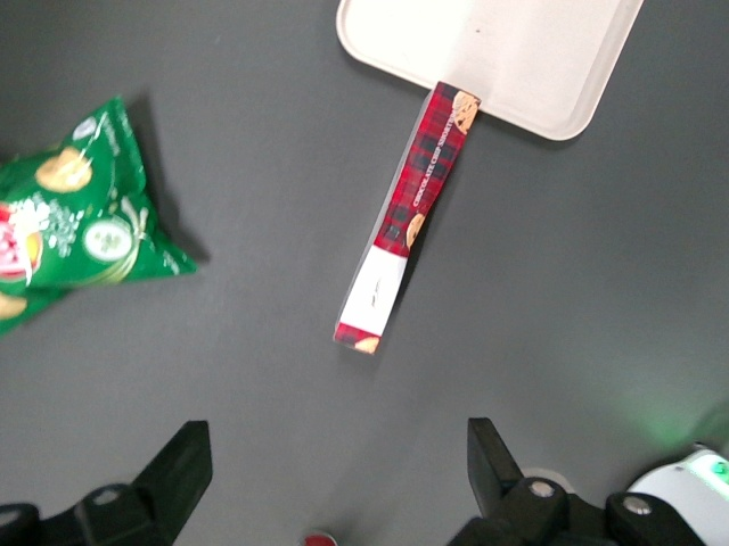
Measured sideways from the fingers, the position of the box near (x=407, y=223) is 5 centimeters right.
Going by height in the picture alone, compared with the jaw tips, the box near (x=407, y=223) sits higher.
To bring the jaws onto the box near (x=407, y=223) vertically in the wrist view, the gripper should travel 6 centimeters up.
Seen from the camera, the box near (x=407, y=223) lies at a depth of 36 centimeters.
